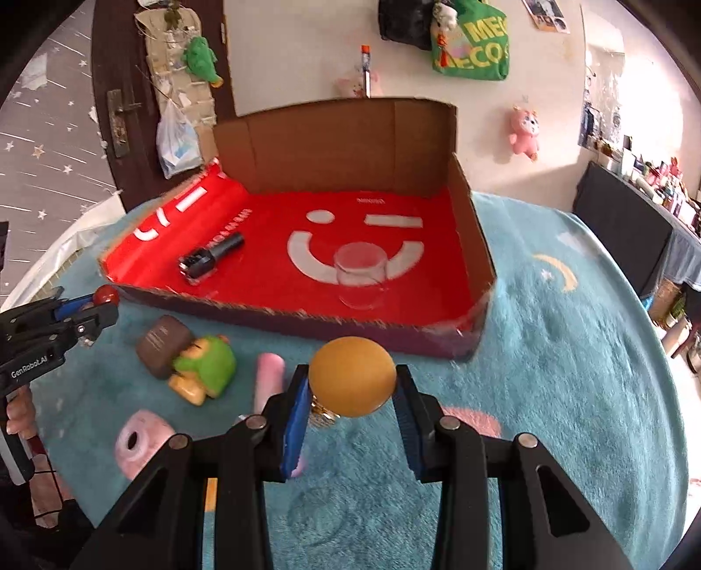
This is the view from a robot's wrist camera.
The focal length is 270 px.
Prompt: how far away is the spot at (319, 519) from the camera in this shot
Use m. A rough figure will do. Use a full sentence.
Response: The camera sees the spot at (319, 519) at a depth of 0.10 m.

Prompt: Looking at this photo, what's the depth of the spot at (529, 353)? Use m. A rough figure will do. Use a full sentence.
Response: The spot at (529, 353) is at a depth of 0.16 m.

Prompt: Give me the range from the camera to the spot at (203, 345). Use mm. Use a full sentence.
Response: The z-distance from the camera to the spot at (203, 345) is 147 mm.

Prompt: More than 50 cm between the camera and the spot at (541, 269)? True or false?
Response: False

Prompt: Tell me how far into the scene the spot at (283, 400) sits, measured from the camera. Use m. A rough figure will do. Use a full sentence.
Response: The spot at (283, 400) is at a depth of 0.09 m.

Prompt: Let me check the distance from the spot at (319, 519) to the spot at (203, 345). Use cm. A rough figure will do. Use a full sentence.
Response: The vector from the spot at (319, 519) to the spot at (203, 345) has a length of 12 cm.

